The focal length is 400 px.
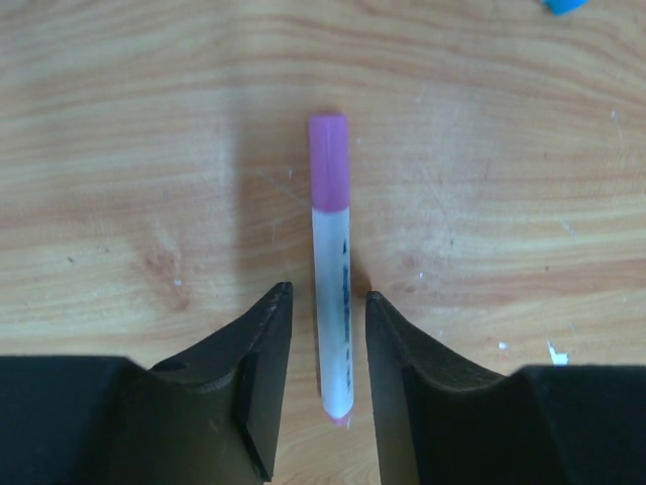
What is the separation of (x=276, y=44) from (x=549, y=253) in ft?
0.41

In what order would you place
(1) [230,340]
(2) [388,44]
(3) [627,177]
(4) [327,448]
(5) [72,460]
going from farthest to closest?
(4) [327,448]
(3) [627,177]
(2) [388,44]
(1) [230,340]
(5) [72,460]

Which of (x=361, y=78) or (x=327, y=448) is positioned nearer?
(x=361, y=78)

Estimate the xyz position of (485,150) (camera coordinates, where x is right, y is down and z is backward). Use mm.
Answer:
(54, -33, -136)

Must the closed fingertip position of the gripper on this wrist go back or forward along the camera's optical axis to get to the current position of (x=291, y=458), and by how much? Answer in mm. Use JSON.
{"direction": "forward", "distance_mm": 35}

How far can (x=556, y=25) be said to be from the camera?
0.401 feet

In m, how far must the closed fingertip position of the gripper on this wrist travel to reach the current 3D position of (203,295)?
0.05

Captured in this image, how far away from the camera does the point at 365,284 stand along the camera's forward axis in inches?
6.00

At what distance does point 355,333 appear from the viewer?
16.0cm

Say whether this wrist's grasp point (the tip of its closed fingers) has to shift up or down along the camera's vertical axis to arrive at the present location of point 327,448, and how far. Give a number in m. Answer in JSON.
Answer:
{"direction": "down", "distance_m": 0.076}

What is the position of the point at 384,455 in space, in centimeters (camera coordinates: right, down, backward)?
(1.3, 5.0, -9.4)

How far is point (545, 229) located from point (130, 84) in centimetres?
15.3

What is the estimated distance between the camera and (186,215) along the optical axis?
138 mm

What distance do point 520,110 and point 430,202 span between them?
42mm

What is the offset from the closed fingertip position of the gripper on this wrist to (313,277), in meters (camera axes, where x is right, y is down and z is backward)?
(-0.005, -0.007, -0.001)

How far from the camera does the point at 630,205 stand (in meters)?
0.15

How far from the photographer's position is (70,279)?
0.14 meters

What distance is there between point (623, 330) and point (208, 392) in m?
0.18

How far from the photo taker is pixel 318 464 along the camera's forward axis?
0.612ft

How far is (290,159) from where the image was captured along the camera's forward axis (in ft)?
0.44

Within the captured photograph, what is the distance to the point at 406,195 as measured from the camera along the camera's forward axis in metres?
0.14

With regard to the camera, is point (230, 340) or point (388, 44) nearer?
point (230, 340)

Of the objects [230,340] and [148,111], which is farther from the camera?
[148,111]

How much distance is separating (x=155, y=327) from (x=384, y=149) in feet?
0.36

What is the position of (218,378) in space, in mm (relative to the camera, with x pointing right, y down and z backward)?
(-17, 20, -61)

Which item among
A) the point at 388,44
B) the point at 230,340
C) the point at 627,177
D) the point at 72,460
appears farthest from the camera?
the point at 627,177

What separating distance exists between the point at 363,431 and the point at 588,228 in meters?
0.13
